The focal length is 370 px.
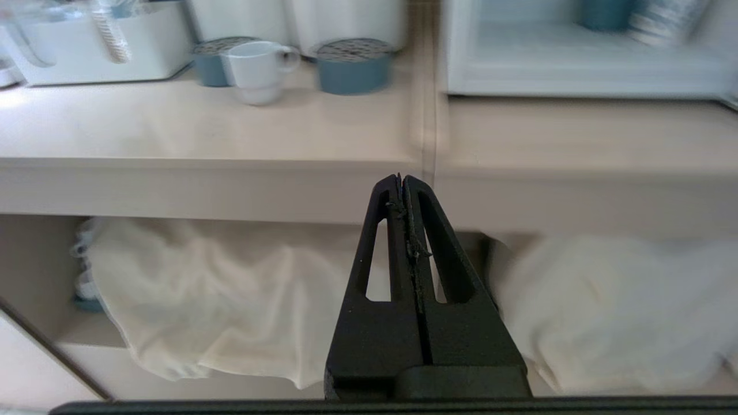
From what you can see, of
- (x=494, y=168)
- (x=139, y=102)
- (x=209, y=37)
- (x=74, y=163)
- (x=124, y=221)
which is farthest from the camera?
(x=124, y=221)

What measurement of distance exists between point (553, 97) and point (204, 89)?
1.772 ft

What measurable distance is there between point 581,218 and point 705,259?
1.038ft

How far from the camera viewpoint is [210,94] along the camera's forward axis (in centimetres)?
60.0

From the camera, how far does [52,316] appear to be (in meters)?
0.836

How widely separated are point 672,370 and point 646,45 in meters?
0.570

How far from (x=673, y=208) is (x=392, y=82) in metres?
0.404

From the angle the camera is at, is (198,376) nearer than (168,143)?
No

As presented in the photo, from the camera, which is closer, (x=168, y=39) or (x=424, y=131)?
(x=424, y=131)

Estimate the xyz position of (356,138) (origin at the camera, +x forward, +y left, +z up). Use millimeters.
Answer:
(458, 17, 85)

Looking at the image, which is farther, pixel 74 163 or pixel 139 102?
pixel 139 102

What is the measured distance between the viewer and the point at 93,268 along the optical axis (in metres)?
0.814

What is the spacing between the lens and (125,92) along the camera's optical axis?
636 mm

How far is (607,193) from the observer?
41.2 centimetres

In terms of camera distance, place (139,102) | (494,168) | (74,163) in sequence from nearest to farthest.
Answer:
(494,168)
(74,163)
(139,102)

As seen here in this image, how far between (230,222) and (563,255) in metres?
0.623

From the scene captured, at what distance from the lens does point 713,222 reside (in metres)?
0.423

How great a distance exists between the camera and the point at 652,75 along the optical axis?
459 mm

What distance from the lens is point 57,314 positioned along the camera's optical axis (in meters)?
0.848

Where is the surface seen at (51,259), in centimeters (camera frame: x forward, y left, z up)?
(83.4, 71.6, -11.5)

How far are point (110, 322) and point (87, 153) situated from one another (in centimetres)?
56.6

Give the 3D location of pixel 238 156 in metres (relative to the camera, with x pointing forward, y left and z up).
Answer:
(0.441, 0.156, 0.061)

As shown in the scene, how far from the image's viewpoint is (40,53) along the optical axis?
2.121 feet
